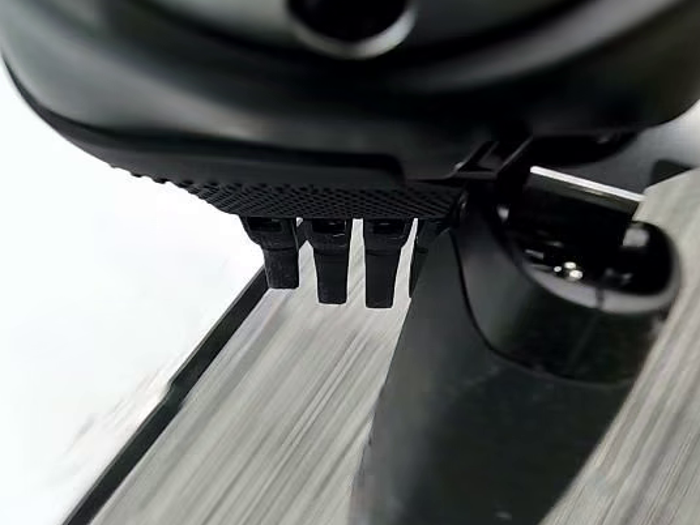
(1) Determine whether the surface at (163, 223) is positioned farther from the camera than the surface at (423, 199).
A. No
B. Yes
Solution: B.
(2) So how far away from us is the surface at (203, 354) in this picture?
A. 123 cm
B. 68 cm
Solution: B.
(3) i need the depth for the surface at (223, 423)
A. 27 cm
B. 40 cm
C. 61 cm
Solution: C.
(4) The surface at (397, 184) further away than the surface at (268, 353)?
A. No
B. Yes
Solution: A.
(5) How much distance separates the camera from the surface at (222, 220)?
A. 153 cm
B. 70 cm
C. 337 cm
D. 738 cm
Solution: B.
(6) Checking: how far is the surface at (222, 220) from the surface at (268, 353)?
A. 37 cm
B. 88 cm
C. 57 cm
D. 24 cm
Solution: D.
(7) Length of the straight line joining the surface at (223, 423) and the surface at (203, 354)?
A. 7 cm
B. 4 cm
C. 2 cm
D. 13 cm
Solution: D.
